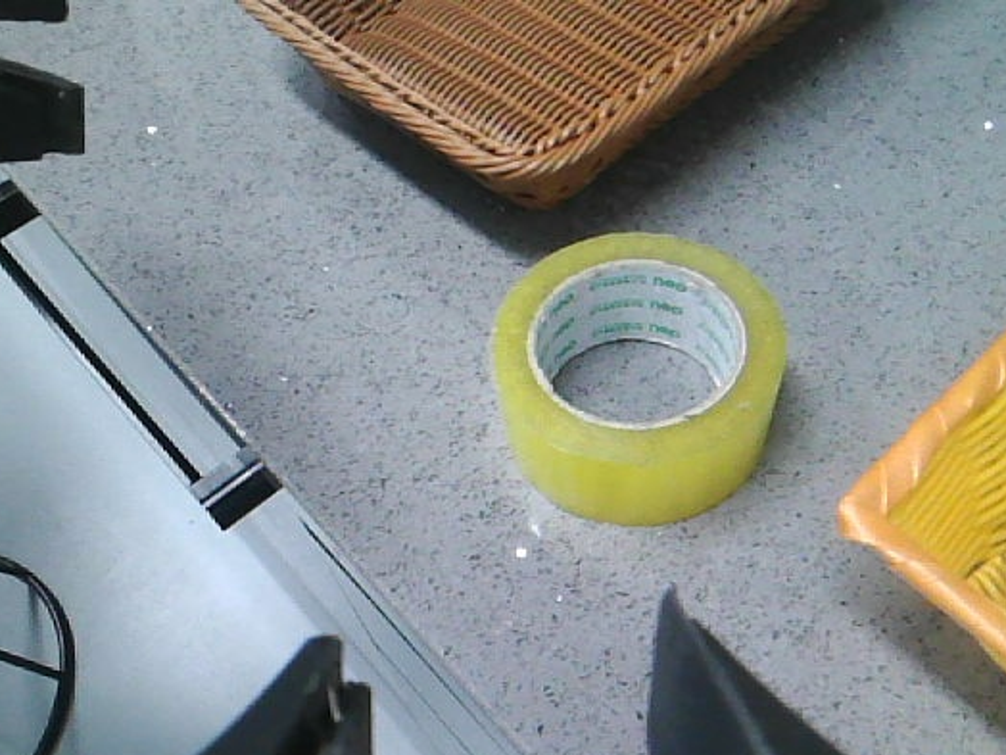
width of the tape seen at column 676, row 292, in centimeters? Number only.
10.3
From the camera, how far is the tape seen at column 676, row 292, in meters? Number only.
0.384
